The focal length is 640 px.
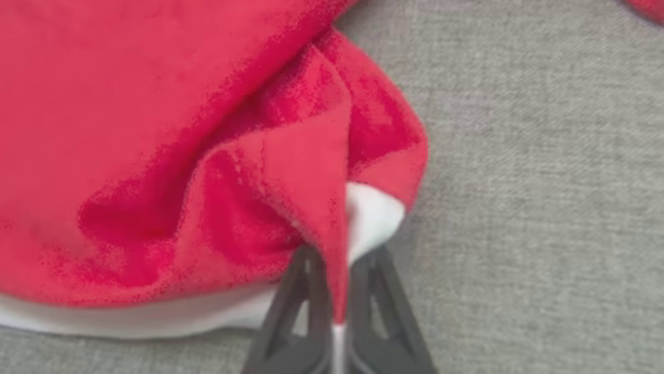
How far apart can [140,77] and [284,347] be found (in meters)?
0.076

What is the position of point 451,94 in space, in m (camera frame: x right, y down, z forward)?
(0.024, -0.019, 0.131)

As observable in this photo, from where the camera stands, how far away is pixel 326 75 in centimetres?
12.4

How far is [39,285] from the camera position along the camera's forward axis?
0.381ft

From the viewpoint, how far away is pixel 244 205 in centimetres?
10.4

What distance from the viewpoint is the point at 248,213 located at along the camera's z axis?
4.11 inches

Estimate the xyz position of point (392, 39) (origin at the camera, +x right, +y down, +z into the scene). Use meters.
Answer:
(0.013, -0.033, 0.143)

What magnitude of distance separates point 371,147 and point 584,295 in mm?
44

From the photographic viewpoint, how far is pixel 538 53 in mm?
134

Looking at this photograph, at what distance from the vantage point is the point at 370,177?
0.104 m

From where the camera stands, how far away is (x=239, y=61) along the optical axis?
125mm

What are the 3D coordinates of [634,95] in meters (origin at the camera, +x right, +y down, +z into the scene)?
(0.059, -0.018, 0.125)

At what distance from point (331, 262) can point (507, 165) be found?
46mm

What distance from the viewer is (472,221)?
0.113m

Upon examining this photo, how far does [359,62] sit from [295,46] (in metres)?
0.014

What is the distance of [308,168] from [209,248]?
20mm

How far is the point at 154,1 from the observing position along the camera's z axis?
0.468 feet

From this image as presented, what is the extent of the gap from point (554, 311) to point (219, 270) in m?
0.054
